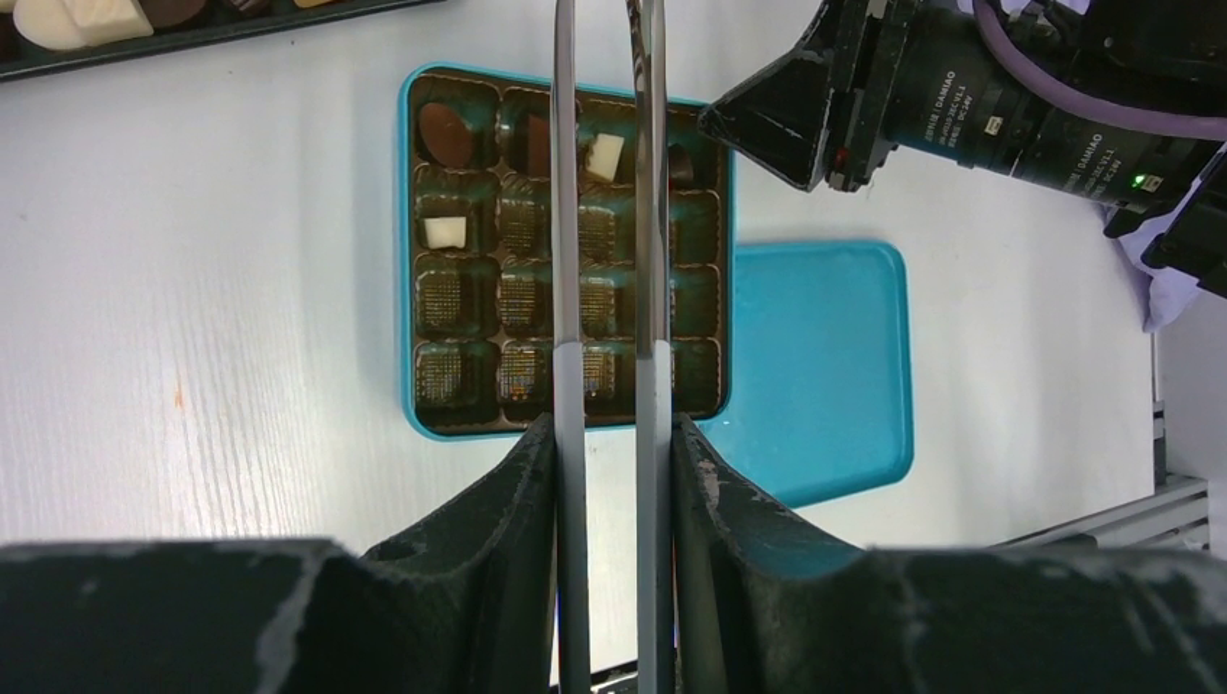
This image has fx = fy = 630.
If the robot grabbed the teal square lid at pixel (811, 430) when it meant to grab the chocolate at pixel (444, 130), did it err to the left or right? Format: JSON

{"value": "right"}

Rebuilding this photo as paper cutout layers, should the chocolate at pixel (444, 130) be placed in front of the teal square lid at pixel (811, 430)? Format: JSON

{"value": "yes"}

If you listed the objects in the order a Hebrew reader scans a line, which comes last, the chocolate at pixel (444, 130) or the teal square lid at pixel (811, 430)? Format: JSON

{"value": "the chocolate"}

Which half of the picture (right or left) would you mask so that the part of the black tray at pixel (39, 61) stays visible? Format: JSON

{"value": "right"}

If the teal square lid at pixel (811, 430) and the chocolate at pixel (444, 130) swapped places, would the teal square lid at pixel (811, 430) end up closer to the camera than it is now? Format: JSON

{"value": "yes"}

